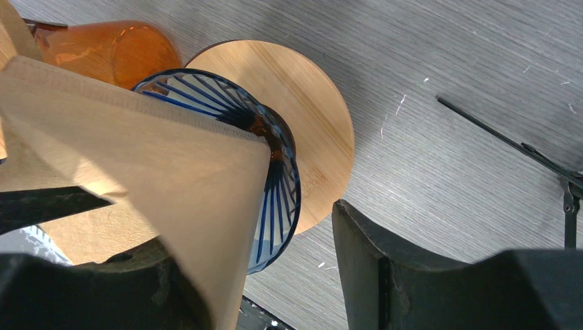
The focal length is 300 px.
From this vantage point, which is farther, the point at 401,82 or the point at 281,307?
the point at 281,307

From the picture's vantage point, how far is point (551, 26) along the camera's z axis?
0.191 m

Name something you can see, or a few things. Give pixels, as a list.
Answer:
- filter (172, 172)
- dripper (278, 199)

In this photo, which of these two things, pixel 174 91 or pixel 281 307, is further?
pixel 281 307

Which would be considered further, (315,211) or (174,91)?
(315,211)

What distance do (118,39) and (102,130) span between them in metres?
0.233

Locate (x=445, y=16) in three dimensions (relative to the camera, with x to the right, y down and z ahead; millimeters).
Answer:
(110, -107, 205)

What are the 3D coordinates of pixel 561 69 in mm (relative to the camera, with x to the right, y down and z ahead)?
(183, -67, 197)

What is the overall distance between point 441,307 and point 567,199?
233 millimetres

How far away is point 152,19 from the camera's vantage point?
0.269 meters

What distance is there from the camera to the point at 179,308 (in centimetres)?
7.6

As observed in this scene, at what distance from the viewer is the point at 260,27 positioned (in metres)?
0.244

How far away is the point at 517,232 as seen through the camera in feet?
0.779

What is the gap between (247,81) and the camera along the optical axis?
163 millimetres

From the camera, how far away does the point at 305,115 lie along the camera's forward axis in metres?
0.160

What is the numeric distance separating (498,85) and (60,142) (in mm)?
255

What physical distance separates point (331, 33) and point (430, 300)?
220 millimetres

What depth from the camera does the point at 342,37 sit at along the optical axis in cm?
22.9
